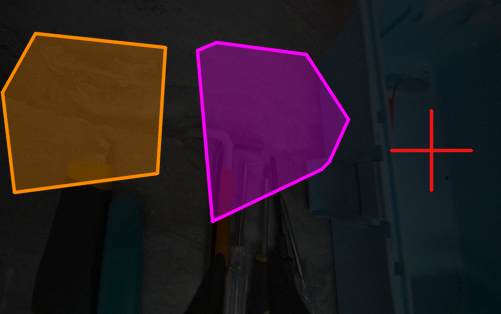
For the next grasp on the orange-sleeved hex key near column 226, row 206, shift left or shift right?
left
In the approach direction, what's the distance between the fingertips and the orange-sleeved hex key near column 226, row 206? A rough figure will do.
5 cm
